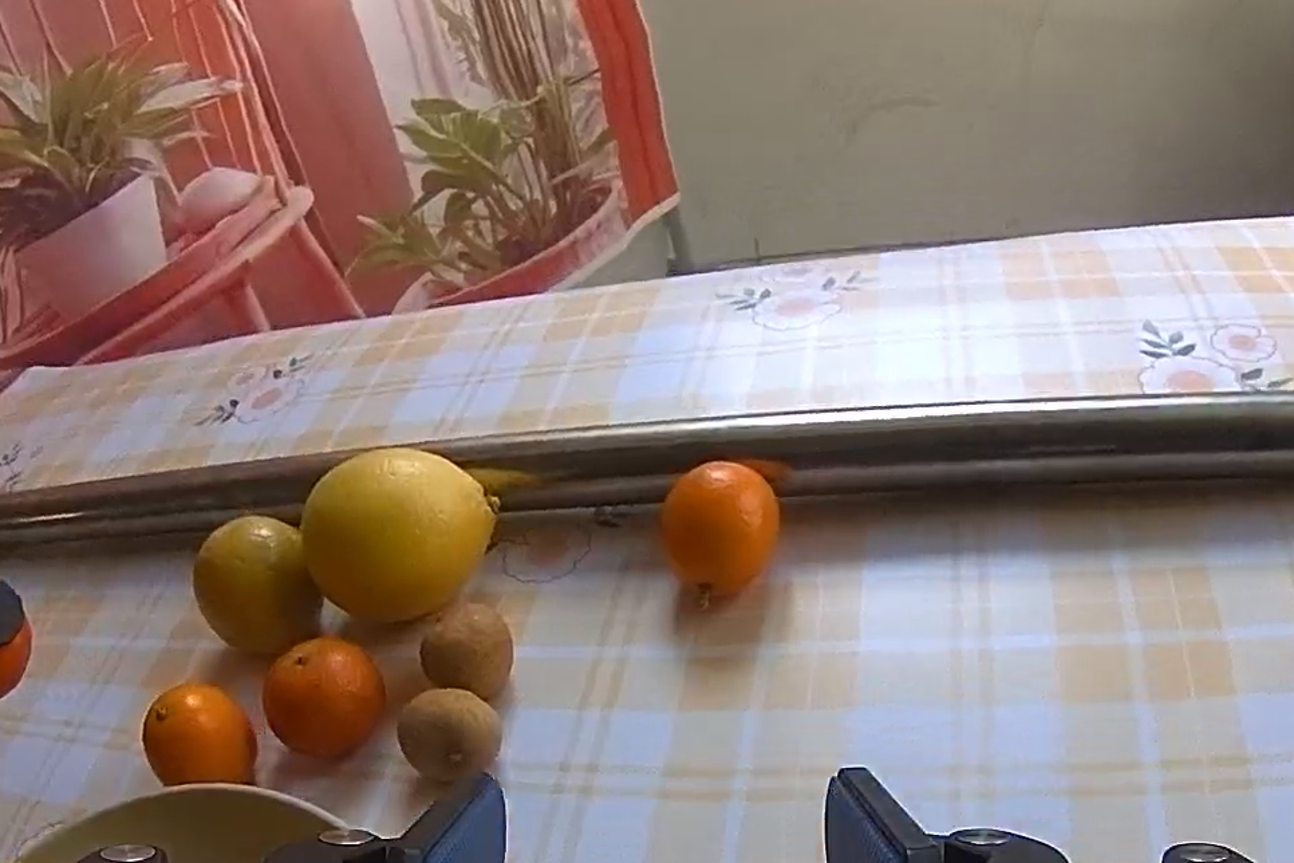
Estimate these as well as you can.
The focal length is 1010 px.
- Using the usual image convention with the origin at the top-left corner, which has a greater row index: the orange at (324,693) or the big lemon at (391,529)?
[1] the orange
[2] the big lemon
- 1
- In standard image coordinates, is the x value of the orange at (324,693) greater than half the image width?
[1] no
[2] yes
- 1
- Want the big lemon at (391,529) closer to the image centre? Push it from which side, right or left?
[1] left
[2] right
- 1
